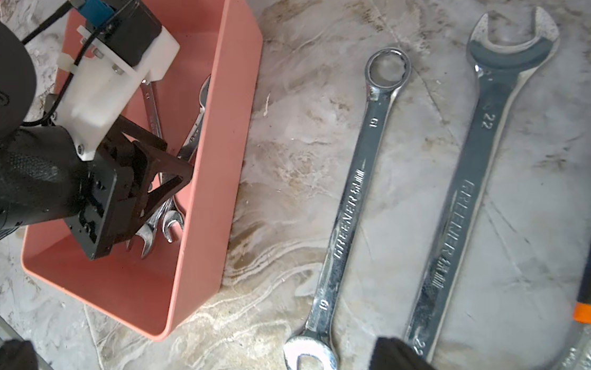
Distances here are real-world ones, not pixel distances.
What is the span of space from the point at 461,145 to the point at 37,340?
0.436 m

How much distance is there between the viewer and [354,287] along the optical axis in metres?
0.271

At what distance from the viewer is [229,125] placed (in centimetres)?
25.2

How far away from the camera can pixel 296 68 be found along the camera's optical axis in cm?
28.9

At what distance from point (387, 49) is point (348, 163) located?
7.9 centimetres

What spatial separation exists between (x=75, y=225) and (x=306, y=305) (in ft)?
0.563

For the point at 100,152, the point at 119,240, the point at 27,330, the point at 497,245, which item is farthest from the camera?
the point at 27,330

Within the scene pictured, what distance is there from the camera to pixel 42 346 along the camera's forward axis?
34.7cm

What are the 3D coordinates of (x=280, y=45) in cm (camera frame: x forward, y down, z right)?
(29.4, -10.8, -1.3)

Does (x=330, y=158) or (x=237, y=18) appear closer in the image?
(x=237, y=18)

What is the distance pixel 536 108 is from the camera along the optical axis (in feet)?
0.822

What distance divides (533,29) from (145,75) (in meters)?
0.236

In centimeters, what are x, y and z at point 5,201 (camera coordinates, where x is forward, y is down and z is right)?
(15.4, 0.9, -14.7)

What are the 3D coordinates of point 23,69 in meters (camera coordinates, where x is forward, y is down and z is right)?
(0.109, -0.040, -0.099)

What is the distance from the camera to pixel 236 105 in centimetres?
26.0

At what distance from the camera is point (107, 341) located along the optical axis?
32.4 cm

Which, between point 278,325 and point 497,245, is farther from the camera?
point 278,325

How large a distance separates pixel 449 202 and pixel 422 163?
1.07 inches

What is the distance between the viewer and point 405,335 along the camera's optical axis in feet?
0.852

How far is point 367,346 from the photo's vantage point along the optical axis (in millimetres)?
267

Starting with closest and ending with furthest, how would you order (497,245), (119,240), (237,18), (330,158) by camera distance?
(119,240), (237,18), (497,245), (330,158)

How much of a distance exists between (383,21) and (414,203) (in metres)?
0.123

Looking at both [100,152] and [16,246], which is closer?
[100,152]
